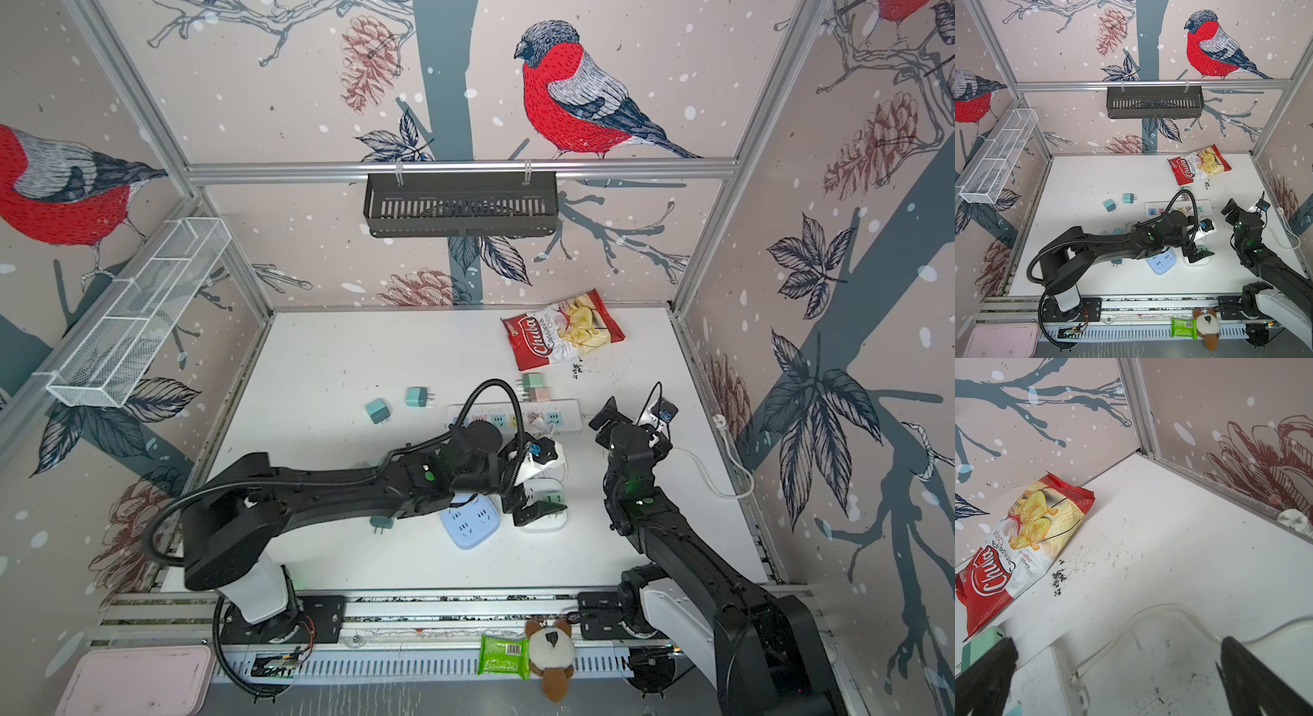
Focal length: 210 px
Align with the long power strip near (1047,682): left or right? Return JSON.
Answer:
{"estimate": "left"}
how far forward along the approach axis is the long power strip near (1047,682) relative to the finger tips
I need it in inches. Return JSON.
Answer:
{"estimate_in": 2.2}
Would the jaws have to travel up or down in the wrist-cam image to be aimed directly at the long power strip near (1047,682)? Return JSON.
Answer:
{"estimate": "down"}
